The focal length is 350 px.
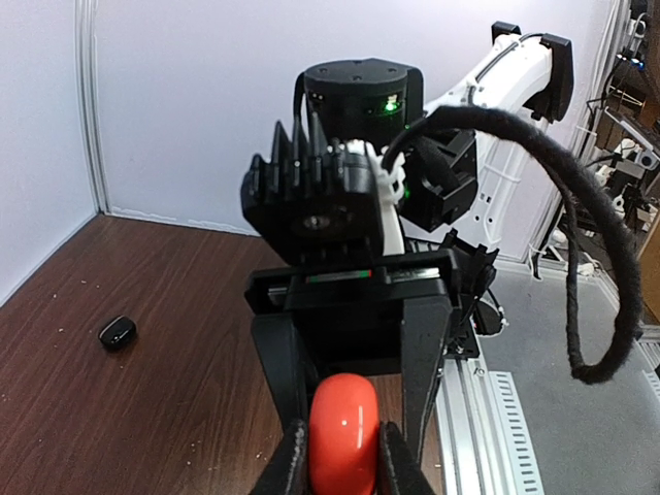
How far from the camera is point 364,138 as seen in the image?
0.17 m

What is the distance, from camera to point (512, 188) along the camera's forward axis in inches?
15.59

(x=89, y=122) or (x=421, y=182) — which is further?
(x=89, y=122)

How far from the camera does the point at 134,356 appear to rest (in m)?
0.39

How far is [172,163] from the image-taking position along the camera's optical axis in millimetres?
654

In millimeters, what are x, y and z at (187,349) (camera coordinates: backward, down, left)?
(-423, 122, 202)

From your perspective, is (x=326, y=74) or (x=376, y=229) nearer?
(x=376, y=229)

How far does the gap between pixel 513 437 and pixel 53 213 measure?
88.7 centimetres

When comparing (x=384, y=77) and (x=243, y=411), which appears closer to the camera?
(x=384, y=77)

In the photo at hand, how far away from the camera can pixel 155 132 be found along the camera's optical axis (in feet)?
2.03

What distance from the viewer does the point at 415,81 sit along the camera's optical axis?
0.18 meters

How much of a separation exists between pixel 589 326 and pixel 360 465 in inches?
27.40

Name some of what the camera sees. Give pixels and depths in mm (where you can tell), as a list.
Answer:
- black earbud [116, 332]: 396 mm
- black braided cable [604, 233]

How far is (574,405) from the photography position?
405mm

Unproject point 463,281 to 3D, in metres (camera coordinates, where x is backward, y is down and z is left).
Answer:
(-0.453, 0.031, -0.170)

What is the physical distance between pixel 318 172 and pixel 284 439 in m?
0.07

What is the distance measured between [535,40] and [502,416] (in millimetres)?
456

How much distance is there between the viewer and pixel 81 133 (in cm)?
58.4
